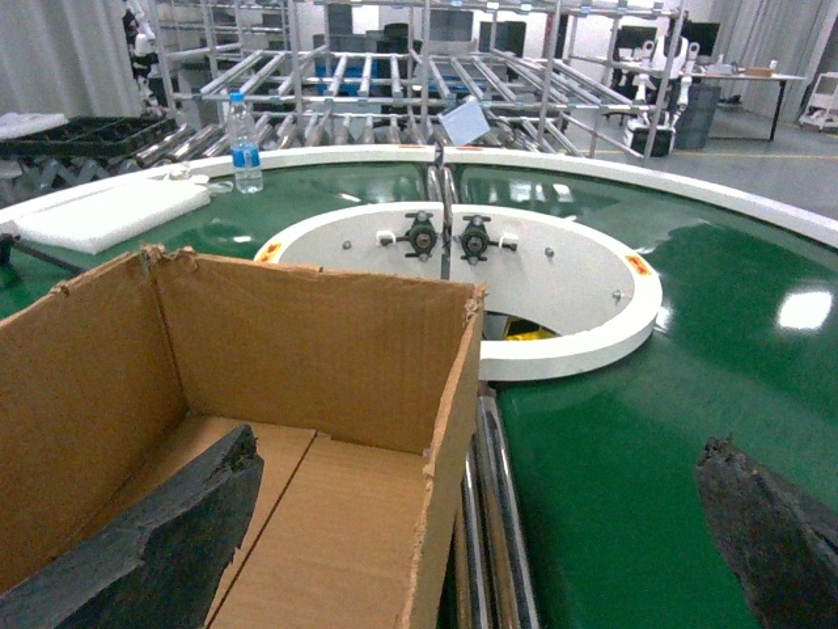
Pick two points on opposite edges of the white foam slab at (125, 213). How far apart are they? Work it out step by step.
True span ≈ 32.5 cm
Opposite edges: (37, 242), (204, 188)
Span in pixels = √((204 − 37)² + (242 − 188)²) = 176 px
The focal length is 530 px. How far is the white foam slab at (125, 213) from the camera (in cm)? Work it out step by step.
Distance from the camera = focal length × true span / span in pixels = 530 × 32.5 / 176 = 97.9 cm
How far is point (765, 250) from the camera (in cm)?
102.5
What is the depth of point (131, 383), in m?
0.463
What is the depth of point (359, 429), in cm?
50.9
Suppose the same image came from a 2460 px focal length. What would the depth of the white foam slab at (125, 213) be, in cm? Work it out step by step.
Distance from the camera = focal length × true span / span in pixels = 2460 × 32.5 / 176 = 454.3 cm
